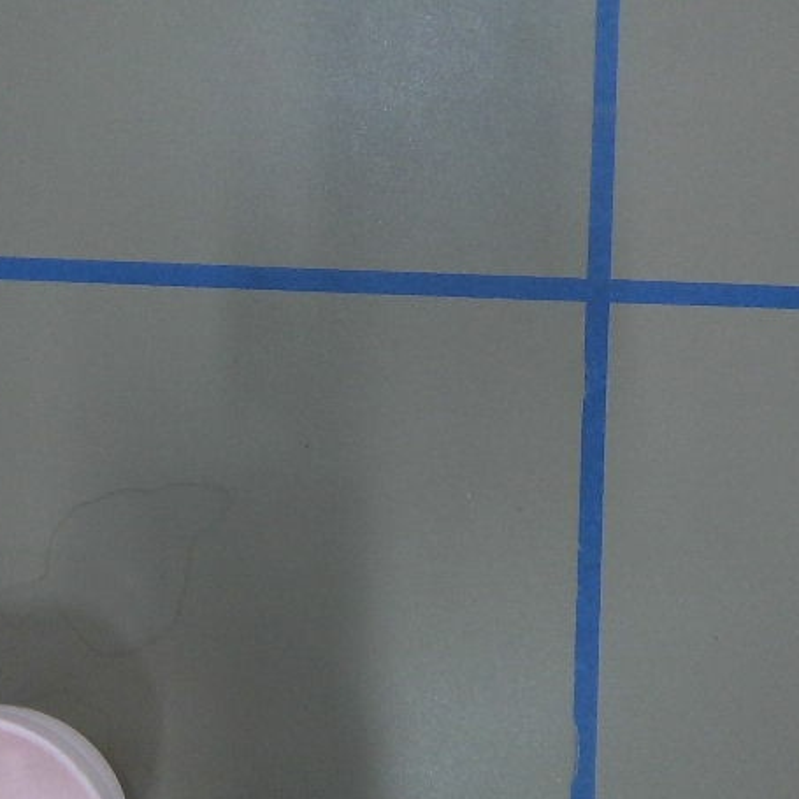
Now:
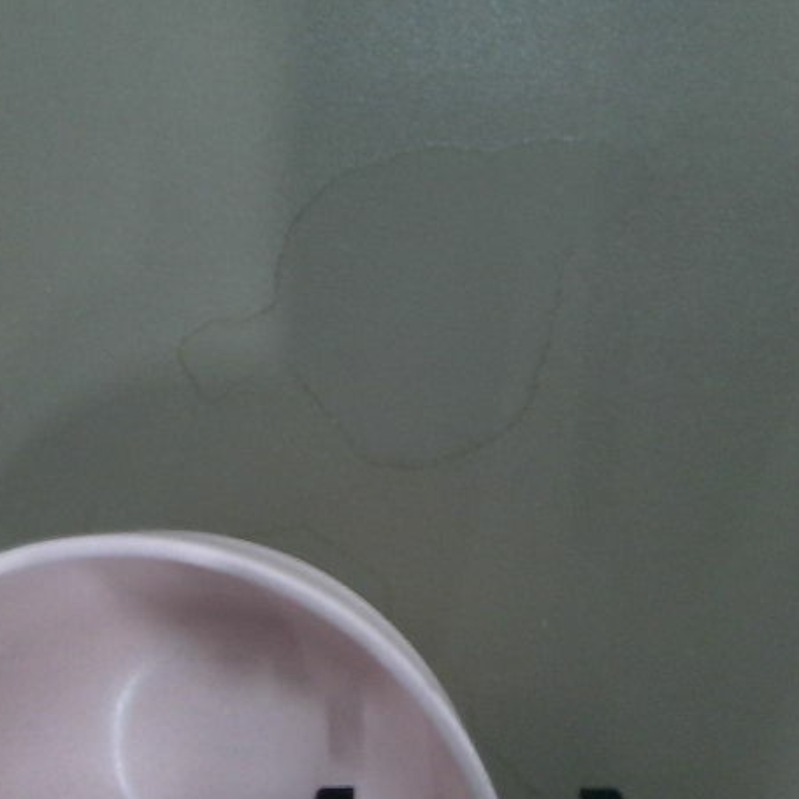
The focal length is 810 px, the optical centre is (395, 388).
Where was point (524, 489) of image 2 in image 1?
[180, 664]
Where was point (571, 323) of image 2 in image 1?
[200, 575]
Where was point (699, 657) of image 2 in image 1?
[276, 748]
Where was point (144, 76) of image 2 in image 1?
out of view
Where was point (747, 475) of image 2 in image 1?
[293, 649]
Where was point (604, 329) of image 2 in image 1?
[217, 577]
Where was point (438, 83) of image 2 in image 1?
[126, 456]
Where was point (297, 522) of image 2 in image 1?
[62, 690]
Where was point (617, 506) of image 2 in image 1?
[229, 670]
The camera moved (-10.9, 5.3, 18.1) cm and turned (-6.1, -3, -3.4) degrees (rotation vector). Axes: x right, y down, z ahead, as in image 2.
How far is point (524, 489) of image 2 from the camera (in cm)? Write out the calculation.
In image 1: (180, 664)
Lens distortion: small
Corrected for the turn = (180, 664) rotated by (6.1, 3, 3.4) degrees = (218, 557)
Shift in x = 218 - 524 = -306 px
Pixels from centre = 218 - 395 = -177 px
Depth = (focal length * move right - pixels from centre * move ahead) / shift = (810 * (-10.9) - (-177) * 18.1) / (-306) = (-8829 - (-3203.7)) / (-306) = -5625.3 / (-306) = 18.4 cm
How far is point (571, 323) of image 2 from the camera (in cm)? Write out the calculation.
In image 1: (200, 575)
Lens distortion: small
Corrected for the turn = (200, 575) rotated by (6.1, 3, 3.4) degrees = (240, 474)
Shift in x = 240 - 571 = -331 px
Pixels from centre = 240 - 395 = -155 px
Depth = (focal length * move right - pixels from centre * move ahead) / shift = (810 * (-10.9) - (-155) * 18.1) / (-331) = (-8829 - (-2805.5)) / (-331) = -6023.5 / (-331) = 18.2 cm
